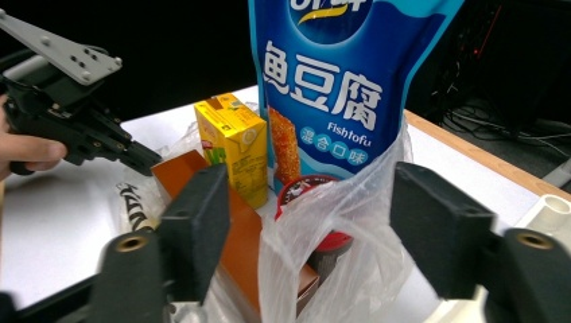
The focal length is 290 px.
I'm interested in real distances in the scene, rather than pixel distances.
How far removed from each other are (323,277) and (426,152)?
0.263 meters

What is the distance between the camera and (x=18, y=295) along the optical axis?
24.1 centimetres

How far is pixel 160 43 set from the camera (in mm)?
982

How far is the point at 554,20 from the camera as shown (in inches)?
49.48

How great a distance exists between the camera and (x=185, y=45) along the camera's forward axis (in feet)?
3.377

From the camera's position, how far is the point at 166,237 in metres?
0.068

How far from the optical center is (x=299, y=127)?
0.818ft

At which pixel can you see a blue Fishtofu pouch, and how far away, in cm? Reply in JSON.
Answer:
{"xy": [342, 86], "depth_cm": 21.2}

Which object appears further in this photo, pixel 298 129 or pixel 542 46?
pixel 542 46

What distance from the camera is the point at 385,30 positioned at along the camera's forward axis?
0.179 metres

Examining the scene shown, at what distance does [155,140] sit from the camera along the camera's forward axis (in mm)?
403

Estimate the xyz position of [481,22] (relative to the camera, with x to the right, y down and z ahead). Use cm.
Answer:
(107.1, -76.2, 158.3)

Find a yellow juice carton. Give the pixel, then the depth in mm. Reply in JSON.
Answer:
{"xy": [232, 144], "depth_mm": 243}

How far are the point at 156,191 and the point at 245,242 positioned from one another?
13.6 cm

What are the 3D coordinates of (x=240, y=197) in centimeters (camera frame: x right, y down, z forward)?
(-3.8, 3.0, 25.2)

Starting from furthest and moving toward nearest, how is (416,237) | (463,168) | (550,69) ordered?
(550,69)
(463,168)
(416,237)

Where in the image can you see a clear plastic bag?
(337,268)

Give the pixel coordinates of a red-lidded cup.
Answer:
(296, 189)

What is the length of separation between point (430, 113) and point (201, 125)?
1597mm

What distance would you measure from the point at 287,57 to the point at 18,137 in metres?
0.248

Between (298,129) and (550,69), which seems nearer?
(298,129)
